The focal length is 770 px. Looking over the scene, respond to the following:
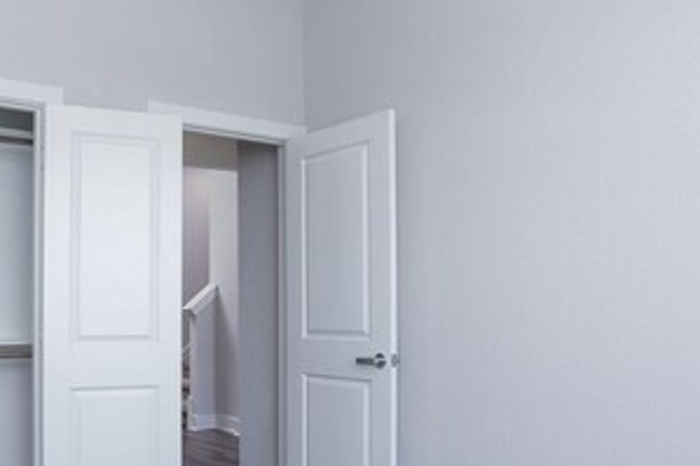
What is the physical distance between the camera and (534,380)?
3.22 metres

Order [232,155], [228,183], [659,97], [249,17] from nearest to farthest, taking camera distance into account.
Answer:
[659,97] → [249,17] → [232,155] → [228,183]

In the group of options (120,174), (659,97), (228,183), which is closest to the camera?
(659,97)

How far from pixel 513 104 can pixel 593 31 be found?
1.35 feet

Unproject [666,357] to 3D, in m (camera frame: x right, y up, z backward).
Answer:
(1.10, -0.45, -2.85)

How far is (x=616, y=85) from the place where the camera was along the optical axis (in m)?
3.08

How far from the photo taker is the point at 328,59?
440 centimetres

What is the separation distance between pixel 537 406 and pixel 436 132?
1338 mm

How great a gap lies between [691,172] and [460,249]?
103 cm

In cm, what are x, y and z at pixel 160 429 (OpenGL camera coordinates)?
(-90, -93, -351)

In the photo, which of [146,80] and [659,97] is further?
[146,80]

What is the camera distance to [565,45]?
326 cm

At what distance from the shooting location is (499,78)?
137 inches

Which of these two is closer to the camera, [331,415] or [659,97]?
[659,97]

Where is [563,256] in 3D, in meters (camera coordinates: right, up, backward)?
(0.82, -0.10, -3.18)

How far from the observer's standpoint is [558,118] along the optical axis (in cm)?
325

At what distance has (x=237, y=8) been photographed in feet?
14.1

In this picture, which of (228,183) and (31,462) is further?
(228,183)

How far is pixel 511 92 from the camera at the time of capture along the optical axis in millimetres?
3431

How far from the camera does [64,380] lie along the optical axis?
10.8 feet

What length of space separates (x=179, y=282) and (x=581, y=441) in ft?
6.24

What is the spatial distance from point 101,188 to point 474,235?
1.69 meters

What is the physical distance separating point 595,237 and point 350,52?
1.79 metres
